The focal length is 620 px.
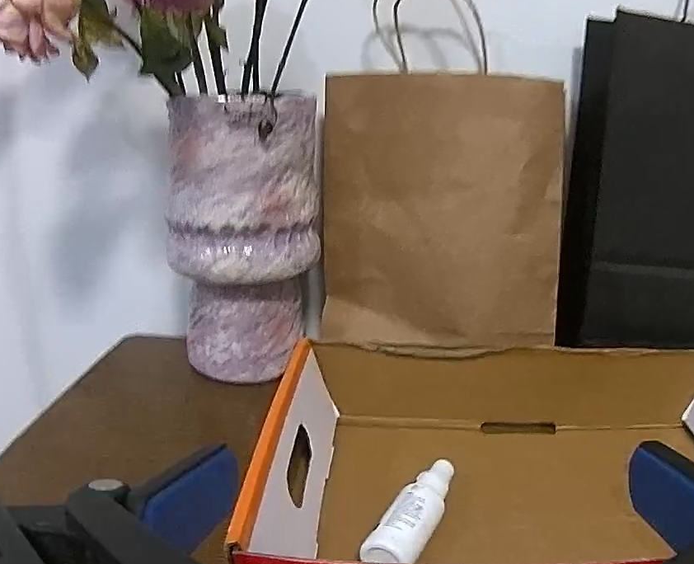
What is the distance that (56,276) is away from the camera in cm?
66.0

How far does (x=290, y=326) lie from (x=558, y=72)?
0.33m

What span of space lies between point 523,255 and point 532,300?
4.0cm

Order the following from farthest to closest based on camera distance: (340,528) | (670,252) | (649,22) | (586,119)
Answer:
1. (586,119)
2. (670,252)
3. (649,22)
4. (340,528)

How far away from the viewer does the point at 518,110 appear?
1.572ft

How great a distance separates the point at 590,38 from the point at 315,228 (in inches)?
11.37

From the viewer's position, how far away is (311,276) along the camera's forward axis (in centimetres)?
58.1

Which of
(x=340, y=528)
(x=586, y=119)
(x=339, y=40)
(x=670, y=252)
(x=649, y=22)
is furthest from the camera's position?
(x=339, y=40)

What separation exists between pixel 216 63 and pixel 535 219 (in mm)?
285

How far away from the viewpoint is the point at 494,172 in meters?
0.49

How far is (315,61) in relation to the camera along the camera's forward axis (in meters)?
0.55

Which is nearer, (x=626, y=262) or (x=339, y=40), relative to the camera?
(x=626, y=262)

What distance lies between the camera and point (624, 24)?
0.40m

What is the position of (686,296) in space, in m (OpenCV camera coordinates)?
(0.273, 0.011, 0.443)

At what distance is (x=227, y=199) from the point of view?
1.522 feet

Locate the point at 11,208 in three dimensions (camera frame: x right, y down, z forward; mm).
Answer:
(-397, -87, 644)

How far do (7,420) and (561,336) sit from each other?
712 mm

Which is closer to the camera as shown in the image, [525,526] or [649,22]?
[525,526]

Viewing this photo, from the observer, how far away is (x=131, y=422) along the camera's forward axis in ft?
1.51

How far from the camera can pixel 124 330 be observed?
0.67 metres

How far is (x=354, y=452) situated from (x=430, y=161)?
0.24 m

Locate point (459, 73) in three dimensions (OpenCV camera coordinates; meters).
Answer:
(0.089, -0.172, 0.481)

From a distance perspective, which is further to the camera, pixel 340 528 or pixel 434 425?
pixel 434 425
